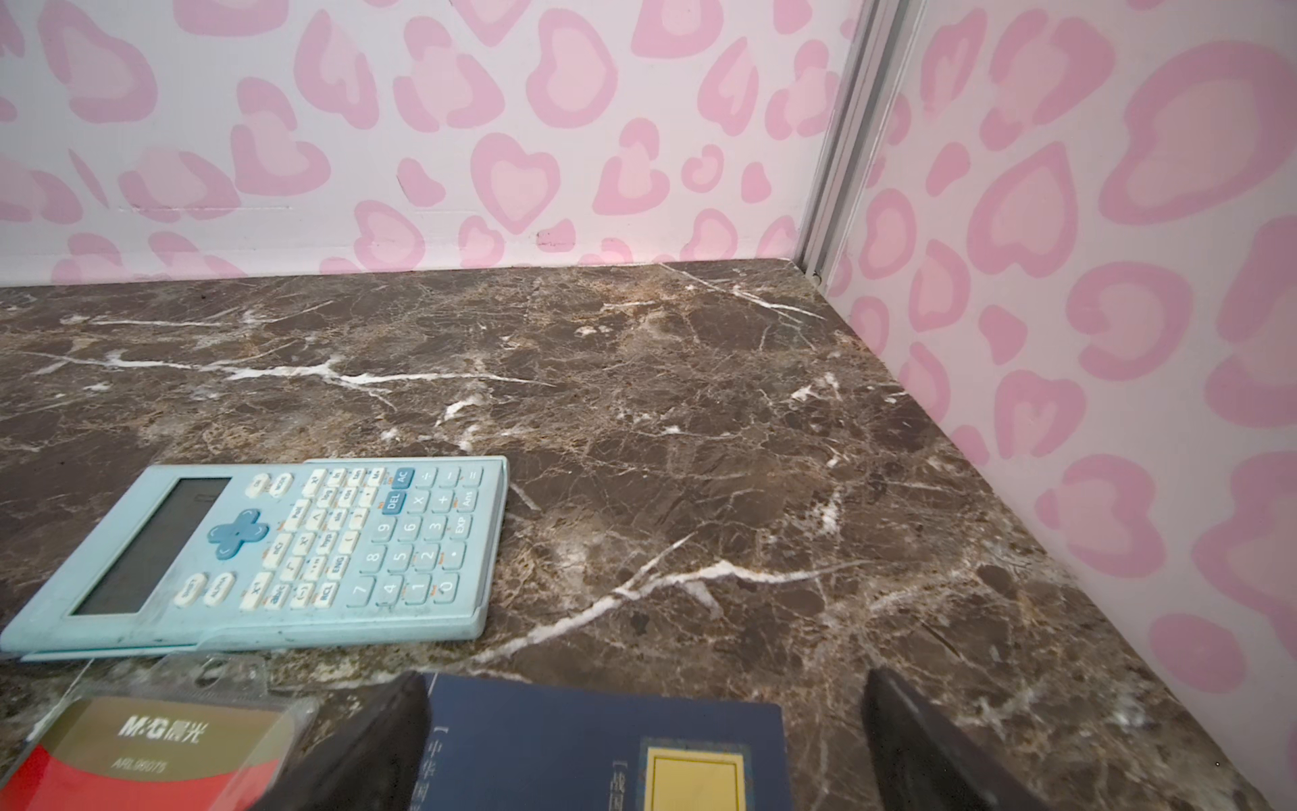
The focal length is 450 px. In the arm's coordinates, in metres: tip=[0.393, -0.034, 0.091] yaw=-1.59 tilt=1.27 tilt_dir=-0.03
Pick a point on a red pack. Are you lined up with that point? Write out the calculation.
Red pack: pixel (140, 743)
Going straight down, the gripper lands at: (636, 756)
Offset right in the image ≈ -0.162 m
Offset up in the image ≈ 0.001 m
Image right, in the arm's axes = (cos(yaw), sin(yaw)) = (cos(-1.59), sin(-1.59)) = (-0.019, -1.000)
Image up, in the arm's axes = (-sin(yaw), cos(yaw)) = (1.000, -0.019)
Move = offset right * image right + offset up * image up = -0.162 * (-0.019, -1.000) + 0.001 * (1.000, -0.019) = (0.004, 0.162) m
New position = tip + move = (0.393, -0.034) + (0.004, 0.162) = (0.397, 0.128) m
Distance to move = sqrt(0.004^2 + 0.162^2) = 0.162 m
Lined up (within 0.02 m)? 0.162 >= 0.02, so no
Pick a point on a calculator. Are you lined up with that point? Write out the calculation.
Calculator: pixel (282, 547)
Going straight down, the gripper lands at: (636, 756)
Offset right in the image ≈ -0.148 m
Offset up in the image ≈ 0.064 m
Image right, in the arm's axes = (cos(yaw), sin(yaw)) = (cos(-1.59), sin(-1.59)) = (-0.019, -1.000)
Image up, in the arm's axes = (-sin(yaw), cos(yaw)) = (1.000, -0.019)
Move = offset right * image right + offset up * image up = -0.148 * (-0.019, -1.000) + 0.064 * (1.000, -0.019) = (0.067, 0.147) m
New position = tip + move = (0.393, -0.034) + (0.067, 0.147) = (0.460, 0.113) m
Distance to move = sqrt(0.067^2 + 0.147^2) = 0.162 m
Lined up (within 0.02 m)? 0.162 >= 0.02, so no
